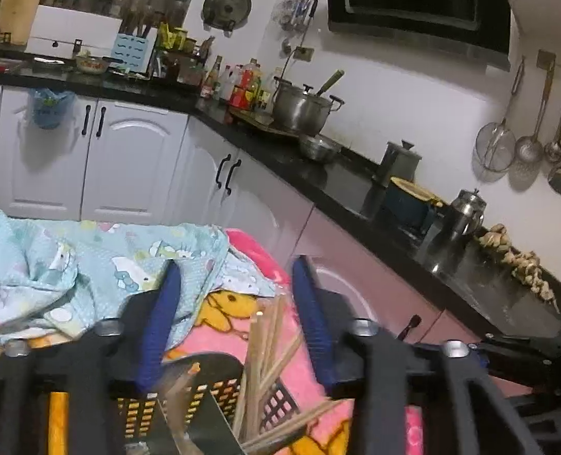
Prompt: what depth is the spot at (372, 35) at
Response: 45.1 in

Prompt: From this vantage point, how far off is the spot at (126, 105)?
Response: 43.1 in

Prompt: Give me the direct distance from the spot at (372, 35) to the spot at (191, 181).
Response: 39.8 in

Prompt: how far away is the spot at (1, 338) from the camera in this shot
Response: 9.8 in

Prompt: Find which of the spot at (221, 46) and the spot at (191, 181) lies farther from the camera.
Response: the spot at (221, 46)

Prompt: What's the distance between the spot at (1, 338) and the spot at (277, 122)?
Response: 44.0 in

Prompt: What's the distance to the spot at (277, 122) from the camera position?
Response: 46.1 in

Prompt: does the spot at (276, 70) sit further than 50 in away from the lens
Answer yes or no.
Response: yes

